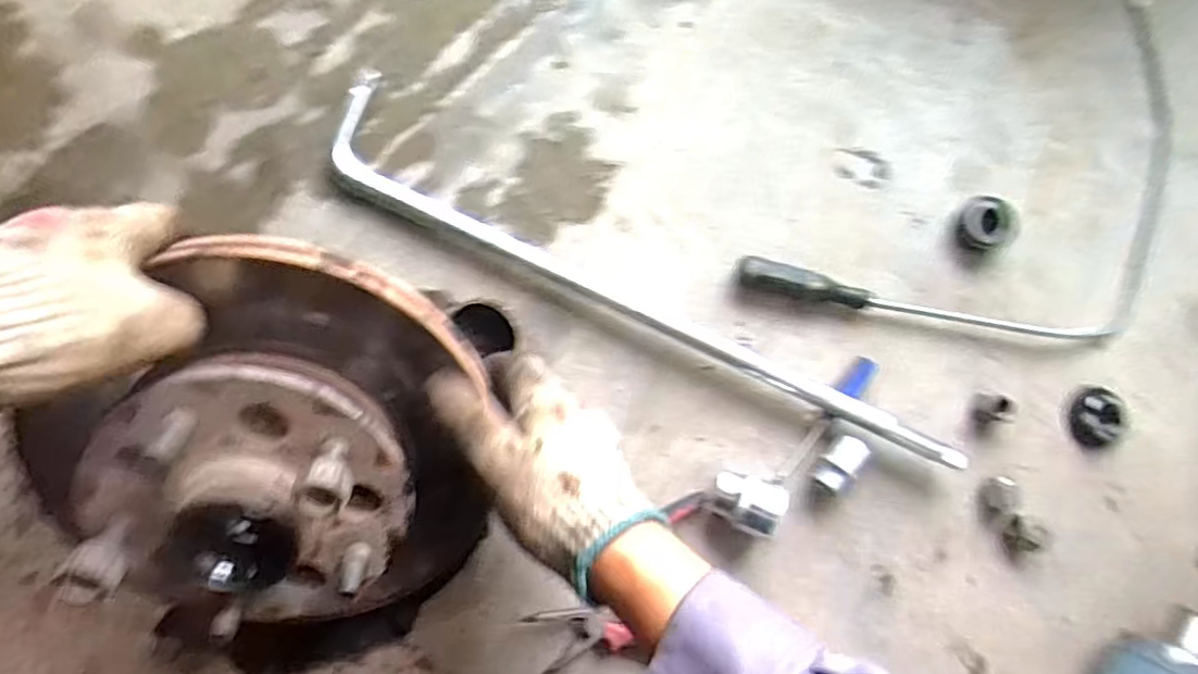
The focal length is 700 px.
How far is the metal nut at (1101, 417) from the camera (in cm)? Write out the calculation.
Endpoints: (1097, 386), (1097, 450)
Actual size ≈ 4.8 cm
Size in the image = 450 − 386 = 64 px
Depth = focal length × actual size ÷ size in the image = 700 × 4.8 ÷ 64 = 52.5 cm
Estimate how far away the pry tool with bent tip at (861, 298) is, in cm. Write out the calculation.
Endpoints: (735, 268), (1096, 338)
Actual size ≈ 27.6 cm
Size in the image = √((1096 − 735)² + (338 − 268)²) = 368 px
Depth = focal length × actual size ÷ size in the image = 700 × 27.6 ÷ 368 = 52.5 cm
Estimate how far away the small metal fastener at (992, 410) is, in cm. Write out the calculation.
Endpoints: (970, 408), (1015, 408)
Actual size ≈ 3.3 cm
Size in the image = 1015 − 970 = 45 px
Depth = focal length × actual size ÷ size in the image = 700 × 3.3 ÷ 45 = 51.3 cm
